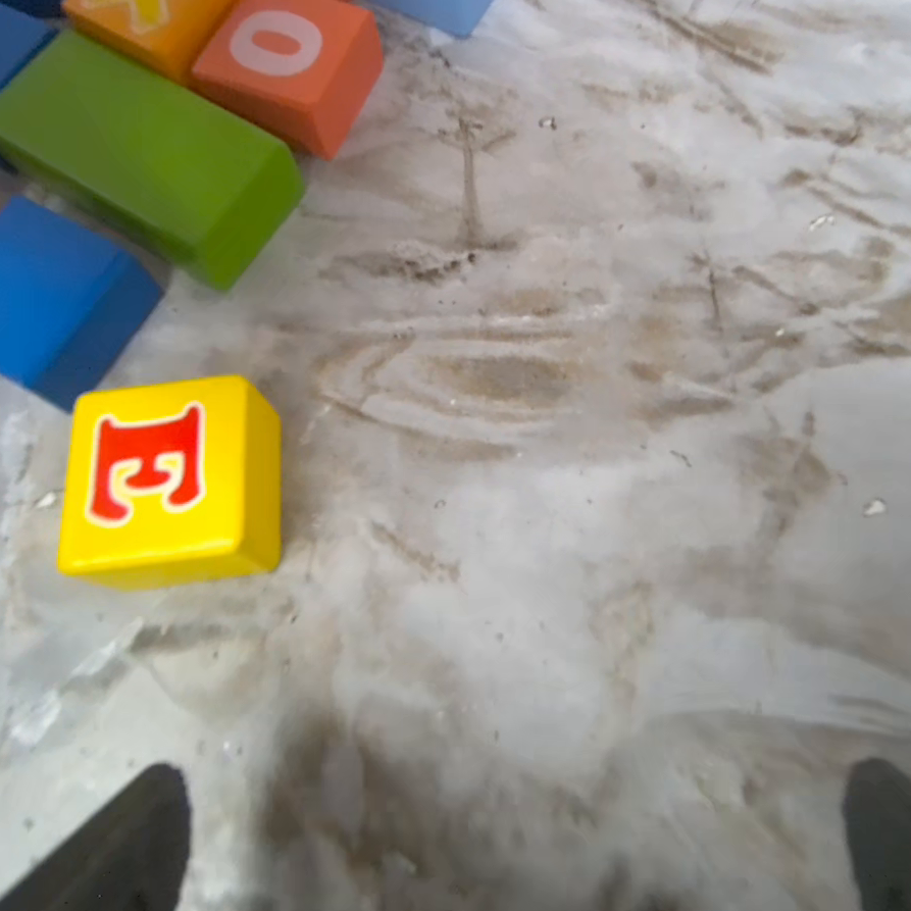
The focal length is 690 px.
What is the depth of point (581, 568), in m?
0.124
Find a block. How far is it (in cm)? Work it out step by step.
Location: (101, 129)
Edge pixels: (19, 74), (274, 231)
Span in the image = √((274 − 19)² + (231 − 74)²) = 299 px
True span ≈ 6.1 cm
Distance = focal length × true span / span in the image = 690 × 6.1 / 299 = 14.1 cm
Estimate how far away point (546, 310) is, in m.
0.142
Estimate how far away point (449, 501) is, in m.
0.128
